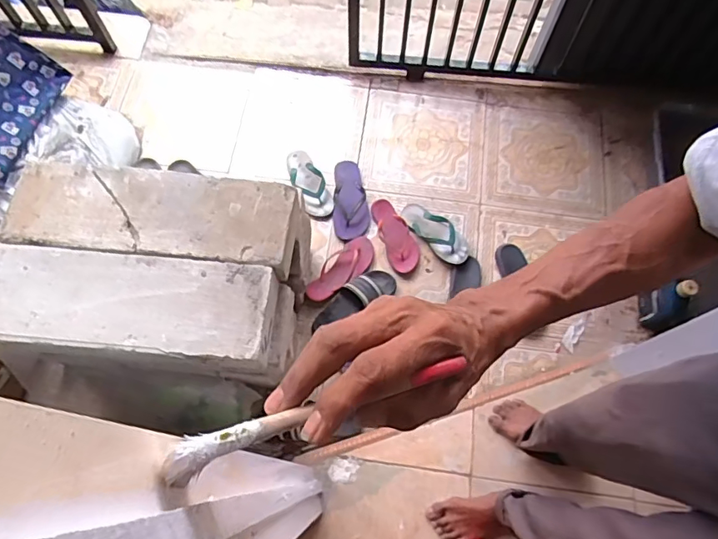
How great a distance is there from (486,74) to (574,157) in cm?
40.8

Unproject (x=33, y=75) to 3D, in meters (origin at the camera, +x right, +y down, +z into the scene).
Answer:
(-0.982, -0.587, 1.567)

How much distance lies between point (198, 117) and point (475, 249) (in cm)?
103.5

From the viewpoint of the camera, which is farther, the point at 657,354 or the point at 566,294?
the point at 657,354

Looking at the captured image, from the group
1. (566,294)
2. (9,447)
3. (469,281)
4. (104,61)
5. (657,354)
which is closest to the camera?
(9,447)

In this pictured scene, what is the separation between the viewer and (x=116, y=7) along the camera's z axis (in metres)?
2.005

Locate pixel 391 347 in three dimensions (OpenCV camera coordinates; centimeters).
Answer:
(1.7, 4.1, 26.1)

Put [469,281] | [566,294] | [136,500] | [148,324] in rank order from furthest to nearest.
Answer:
[469,281], [148,324], [566,294], [136,500]

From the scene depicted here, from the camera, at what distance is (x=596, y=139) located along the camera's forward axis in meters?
1.671

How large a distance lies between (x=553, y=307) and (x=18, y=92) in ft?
5.745

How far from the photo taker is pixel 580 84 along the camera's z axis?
65.65 inches

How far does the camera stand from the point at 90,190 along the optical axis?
1.123 metres

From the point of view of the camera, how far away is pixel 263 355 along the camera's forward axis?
100.8 cm

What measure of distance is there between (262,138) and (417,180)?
0.541 metres

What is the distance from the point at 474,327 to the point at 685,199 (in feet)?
0.654

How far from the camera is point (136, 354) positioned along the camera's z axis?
3.272ft

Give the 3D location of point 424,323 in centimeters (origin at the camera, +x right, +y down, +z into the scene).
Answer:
(3.6, 3.0, 27.4)

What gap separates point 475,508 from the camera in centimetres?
114.2

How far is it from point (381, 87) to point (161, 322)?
1.154 metres

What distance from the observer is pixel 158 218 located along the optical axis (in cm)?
109.8

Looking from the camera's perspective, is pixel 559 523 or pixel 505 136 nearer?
pixel 559 523

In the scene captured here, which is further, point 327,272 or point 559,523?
point 327,272

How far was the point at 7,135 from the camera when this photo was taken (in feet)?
4.882
